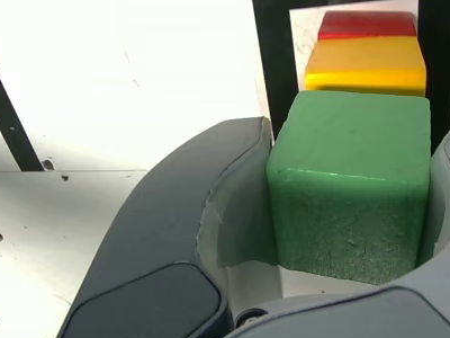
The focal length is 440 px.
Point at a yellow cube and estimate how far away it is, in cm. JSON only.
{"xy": [376, 63], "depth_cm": 15.1}
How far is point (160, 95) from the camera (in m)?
0.258
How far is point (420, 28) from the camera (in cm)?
21.1
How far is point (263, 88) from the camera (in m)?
0.243
